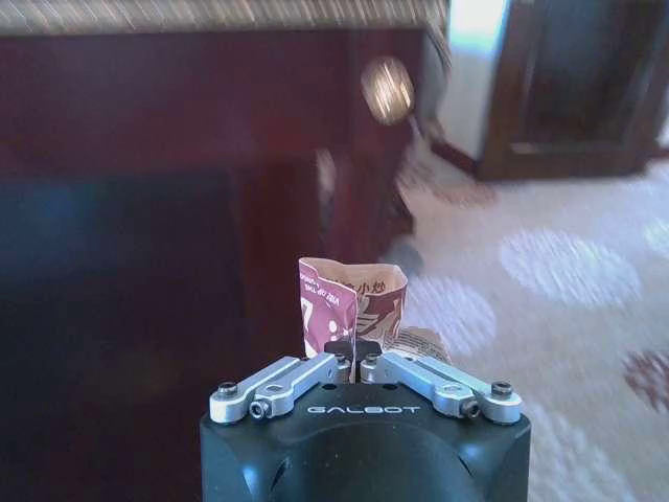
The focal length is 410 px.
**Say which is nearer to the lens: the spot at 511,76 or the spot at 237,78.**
spot at 237,78

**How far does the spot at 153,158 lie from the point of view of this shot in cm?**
33.2

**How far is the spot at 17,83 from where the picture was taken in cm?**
27.9

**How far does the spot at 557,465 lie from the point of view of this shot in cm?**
78.9

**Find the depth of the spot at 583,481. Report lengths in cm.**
76.3

